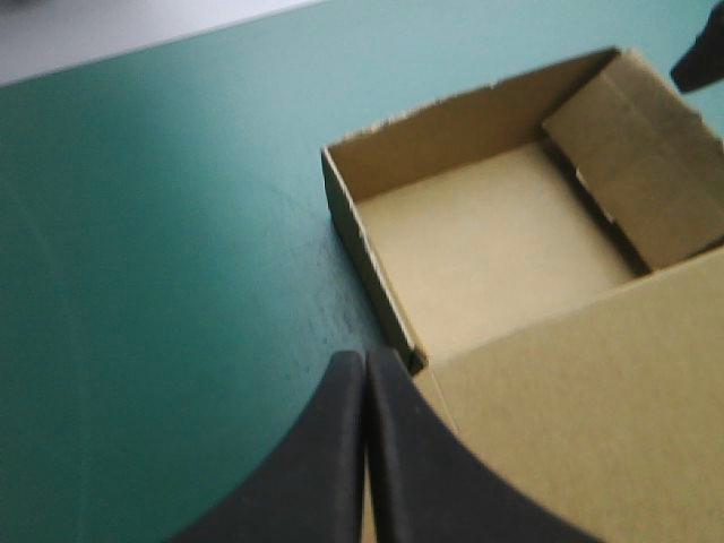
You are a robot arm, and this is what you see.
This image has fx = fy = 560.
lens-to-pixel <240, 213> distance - 53cm
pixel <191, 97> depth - 60cm
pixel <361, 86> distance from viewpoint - 60cm
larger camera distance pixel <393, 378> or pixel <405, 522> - Pixel <393, 378>
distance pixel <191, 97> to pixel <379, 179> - 24cm
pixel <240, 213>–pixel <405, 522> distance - 49cm
